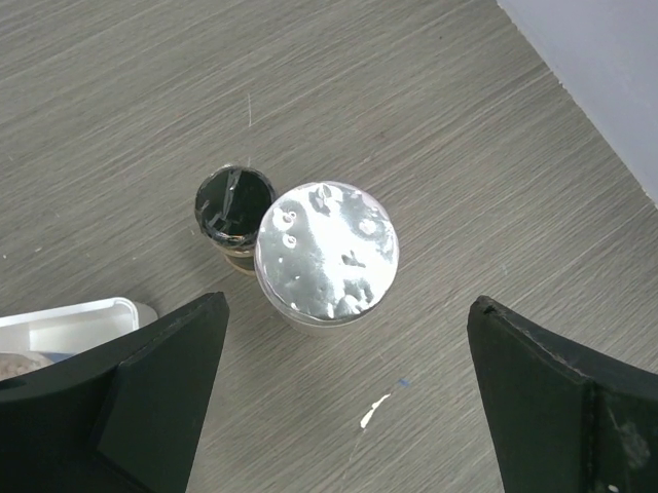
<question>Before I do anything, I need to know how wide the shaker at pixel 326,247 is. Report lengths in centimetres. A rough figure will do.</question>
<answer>6 centimetres</answer>
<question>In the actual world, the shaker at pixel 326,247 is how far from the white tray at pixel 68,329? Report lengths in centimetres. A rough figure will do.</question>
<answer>22 centimetres</answer>
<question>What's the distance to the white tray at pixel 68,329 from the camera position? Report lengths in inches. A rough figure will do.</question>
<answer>11 inches</answer>
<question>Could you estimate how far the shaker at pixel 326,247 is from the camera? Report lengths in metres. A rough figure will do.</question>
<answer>0.17 metres</answer>
